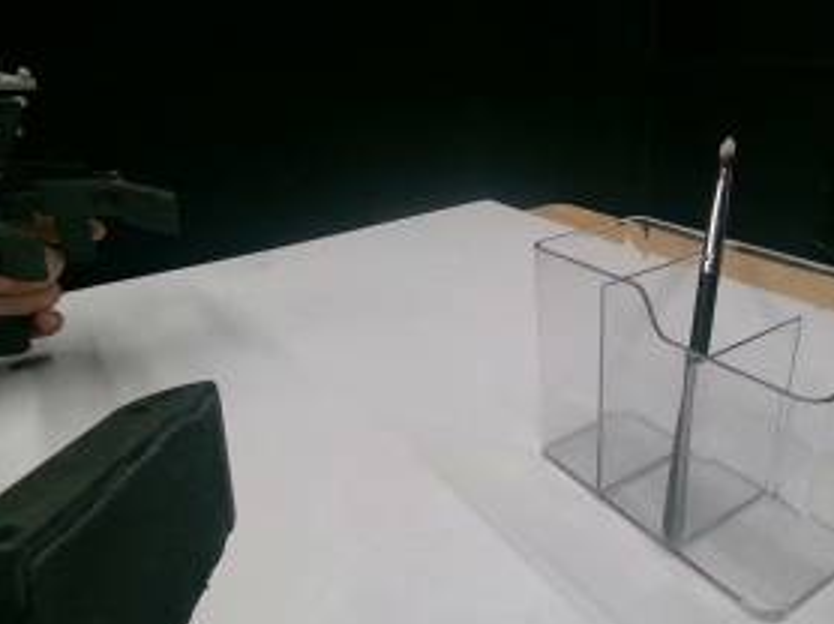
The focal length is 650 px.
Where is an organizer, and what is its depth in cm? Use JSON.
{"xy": [730, 469], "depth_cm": 20.6}
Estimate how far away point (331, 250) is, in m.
0.60
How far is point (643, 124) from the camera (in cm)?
153.7
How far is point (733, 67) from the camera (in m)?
1.25
